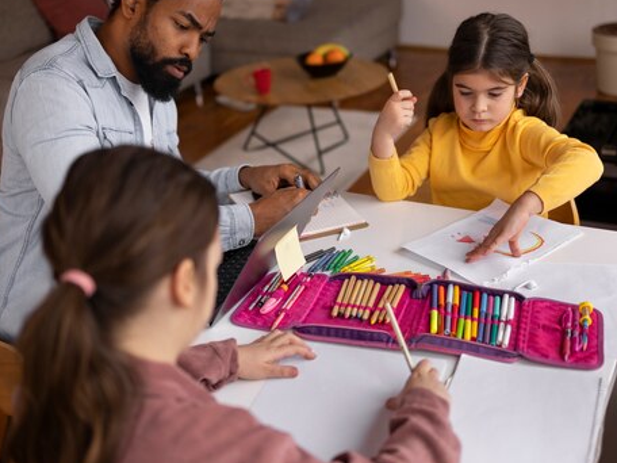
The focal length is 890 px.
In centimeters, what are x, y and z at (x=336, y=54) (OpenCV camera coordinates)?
(12, -75, 379)

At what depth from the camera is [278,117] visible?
4.68 metres

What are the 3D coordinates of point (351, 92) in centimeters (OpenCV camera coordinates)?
(18, -57, 366)

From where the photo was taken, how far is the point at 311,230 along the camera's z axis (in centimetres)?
178

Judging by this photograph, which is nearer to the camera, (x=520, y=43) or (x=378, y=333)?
(x=378, y=333)

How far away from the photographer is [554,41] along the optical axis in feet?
17.6

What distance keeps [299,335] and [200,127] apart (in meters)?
3.26

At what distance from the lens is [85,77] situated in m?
1.70

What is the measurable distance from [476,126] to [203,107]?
305 centimetres

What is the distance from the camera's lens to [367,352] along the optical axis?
1372 millimetres

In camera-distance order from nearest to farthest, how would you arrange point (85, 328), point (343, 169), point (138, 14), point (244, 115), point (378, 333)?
point (85, 328) < point (378, 333) < point (138, 14) < point (343, 169) < point (244, 115)

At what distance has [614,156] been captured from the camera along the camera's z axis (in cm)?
305

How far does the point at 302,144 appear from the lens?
170 inches

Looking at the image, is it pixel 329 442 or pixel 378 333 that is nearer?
pixel 329 442

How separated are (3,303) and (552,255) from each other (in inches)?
39.9

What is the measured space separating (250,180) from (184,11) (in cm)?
42

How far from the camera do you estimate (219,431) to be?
2.95ft

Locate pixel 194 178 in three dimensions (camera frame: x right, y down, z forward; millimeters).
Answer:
(-119, -56, 924)

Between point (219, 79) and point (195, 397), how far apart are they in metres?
3.14

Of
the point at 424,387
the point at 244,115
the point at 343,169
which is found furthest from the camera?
the point at 244,115

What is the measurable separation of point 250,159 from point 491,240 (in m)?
2.59

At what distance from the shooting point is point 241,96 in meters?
3.69

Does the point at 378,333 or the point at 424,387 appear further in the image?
the point at 378,333
